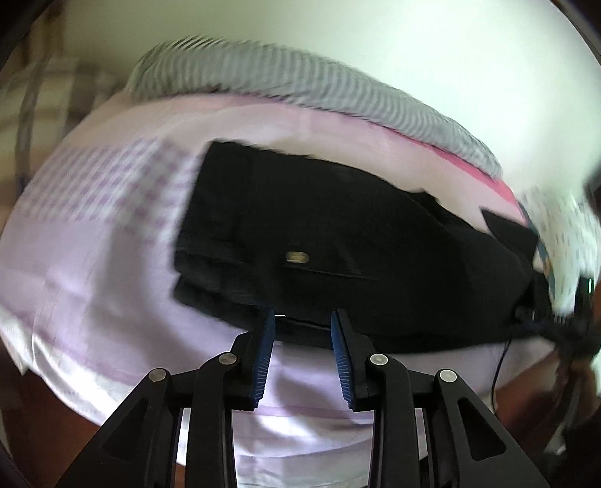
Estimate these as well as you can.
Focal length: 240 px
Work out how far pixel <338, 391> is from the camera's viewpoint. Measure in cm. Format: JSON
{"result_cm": 16.4}
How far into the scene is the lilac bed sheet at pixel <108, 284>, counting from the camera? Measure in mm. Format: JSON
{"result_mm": 156}
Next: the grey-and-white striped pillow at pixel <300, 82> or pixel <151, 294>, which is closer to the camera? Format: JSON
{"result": "pixel <151, 294>"}
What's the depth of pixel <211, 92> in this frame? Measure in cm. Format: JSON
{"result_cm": 33.0}
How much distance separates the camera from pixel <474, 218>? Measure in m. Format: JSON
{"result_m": 0.376}
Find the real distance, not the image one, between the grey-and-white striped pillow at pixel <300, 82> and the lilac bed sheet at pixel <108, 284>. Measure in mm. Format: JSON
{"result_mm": 406}
